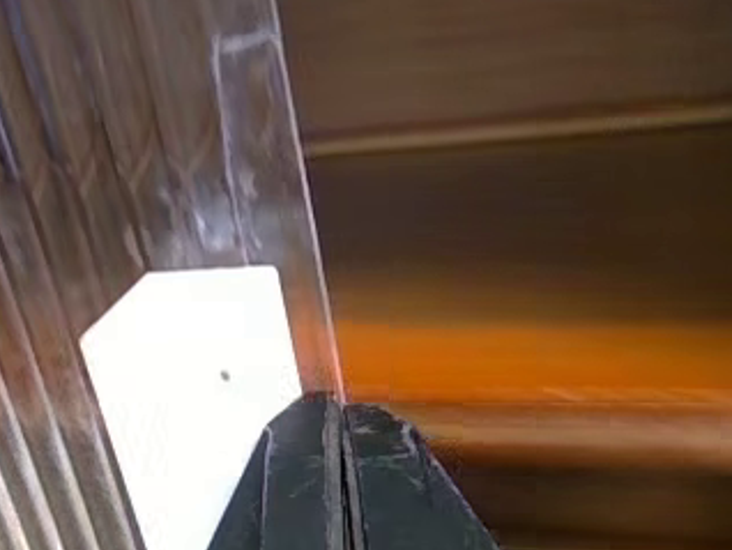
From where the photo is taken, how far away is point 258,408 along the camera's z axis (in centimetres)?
12.2

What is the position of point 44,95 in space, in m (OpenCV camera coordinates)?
(-0.045, -0.025, 0.126)

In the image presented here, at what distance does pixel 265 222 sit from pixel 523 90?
0.154ft

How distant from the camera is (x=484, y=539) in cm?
8.3

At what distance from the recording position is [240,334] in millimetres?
121

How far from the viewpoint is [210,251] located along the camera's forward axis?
120 mm

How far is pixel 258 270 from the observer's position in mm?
119

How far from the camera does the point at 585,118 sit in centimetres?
14.3

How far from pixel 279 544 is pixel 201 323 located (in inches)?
1.91

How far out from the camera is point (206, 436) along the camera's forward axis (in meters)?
0.127

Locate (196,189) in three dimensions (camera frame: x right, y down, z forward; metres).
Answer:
(-0.022, -0.011, 0.119)

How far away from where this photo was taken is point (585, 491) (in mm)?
187

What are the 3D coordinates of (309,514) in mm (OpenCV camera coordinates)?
(-5, 23, 84)

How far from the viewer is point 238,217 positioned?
0.387 feet

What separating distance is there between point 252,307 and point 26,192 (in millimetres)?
40
